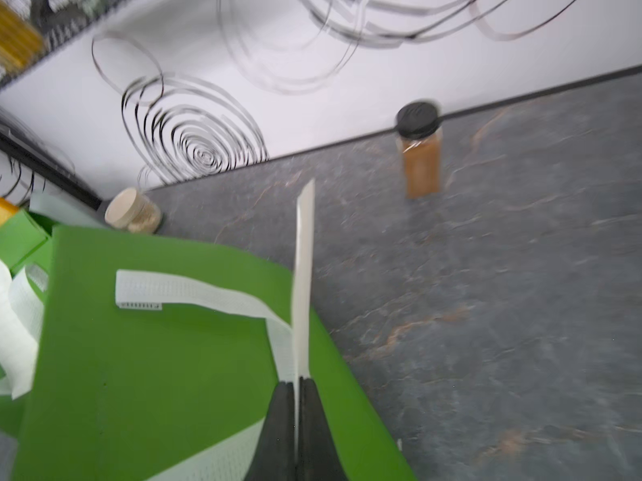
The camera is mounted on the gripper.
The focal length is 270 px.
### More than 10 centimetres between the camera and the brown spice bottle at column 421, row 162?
yes

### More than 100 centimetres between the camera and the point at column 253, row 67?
no

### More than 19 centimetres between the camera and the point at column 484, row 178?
yes

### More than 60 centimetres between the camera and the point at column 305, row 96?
no

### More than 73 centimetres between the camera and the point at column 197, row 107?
no

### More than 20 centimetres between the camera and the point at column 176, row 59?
yes

